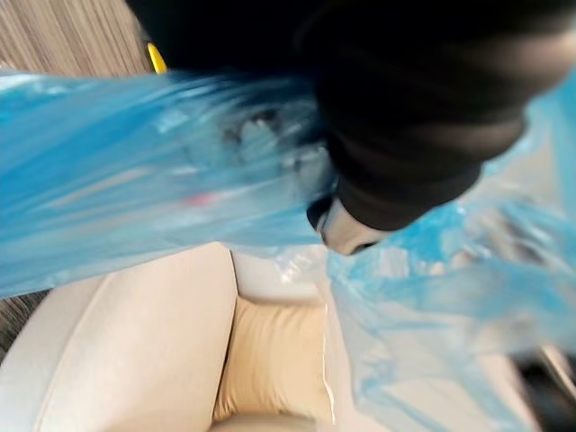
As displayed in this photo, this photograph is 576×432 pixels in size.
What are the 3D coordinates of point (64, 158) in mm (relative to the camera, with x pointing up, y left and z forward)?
(24, 85, 100)

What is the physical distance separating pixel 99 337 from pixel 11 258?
0.404 meters

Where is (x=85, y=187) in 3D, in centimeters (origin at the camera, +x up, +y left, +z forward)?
(1.4, 8.0, 10.3)

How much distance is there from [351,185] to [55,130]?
108 mm

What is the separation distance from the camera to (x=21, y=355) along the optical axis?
15.99 inches

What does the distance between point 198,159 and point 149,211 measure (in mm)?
32

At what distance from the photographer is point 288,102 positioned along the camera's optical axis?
0.288 ft

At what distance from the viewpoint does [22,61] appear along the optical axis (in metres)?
0.648

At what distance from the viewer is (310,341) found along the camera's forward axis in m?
0.874

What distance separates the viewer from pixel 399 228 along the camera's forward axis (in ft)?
0.270

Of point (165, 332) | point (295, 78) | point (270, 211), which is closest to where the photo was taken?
point (295, 78)

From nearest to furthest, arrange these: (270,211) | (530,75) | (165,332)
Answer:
(530,75), (270,211), (165,332)

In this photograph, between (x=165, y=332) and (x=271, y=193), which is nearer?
(x=271, y=193)

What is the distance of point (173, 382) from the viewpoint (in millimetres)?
555

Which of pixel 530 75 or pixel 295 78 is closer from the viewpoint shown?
pixel 530 75

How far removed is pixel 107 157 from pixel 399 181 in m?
0.100

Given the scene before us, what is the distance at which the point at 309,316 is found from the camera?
0.928m

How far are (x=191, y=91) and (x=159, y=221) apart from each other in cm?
5.6

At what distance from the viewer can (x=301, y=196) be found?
0.108 metres

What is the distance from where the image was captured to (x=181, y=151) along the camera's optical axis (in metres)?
0.098

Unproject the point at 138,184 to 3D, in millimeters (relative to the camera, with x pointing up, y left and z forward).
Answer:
(15, 60, 104)

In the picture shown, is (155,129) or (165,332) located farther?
(165,332)

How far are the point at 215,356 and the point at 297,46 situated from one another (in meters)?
0.867
